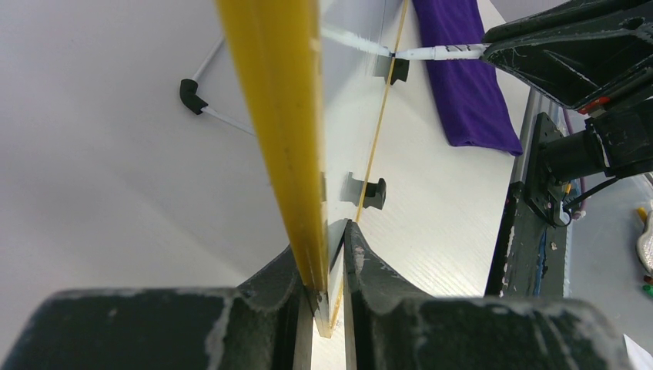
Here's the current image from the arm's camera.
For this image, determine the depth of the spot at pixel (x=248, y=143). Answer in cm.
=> about 24.6 cm
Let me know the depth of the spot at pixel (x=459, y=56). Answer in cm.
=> about 24.3 cm
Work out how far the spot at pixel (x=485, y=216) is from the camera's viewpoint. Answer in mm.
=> about 382 mm
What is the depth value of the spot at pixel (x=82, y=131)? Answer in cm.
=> about 19.2 cm
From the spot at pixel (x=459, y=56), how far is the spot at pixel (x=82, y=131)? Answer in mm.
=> about 253 mm
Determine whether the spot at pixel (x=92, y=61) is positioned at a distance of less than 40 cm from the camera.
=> yes
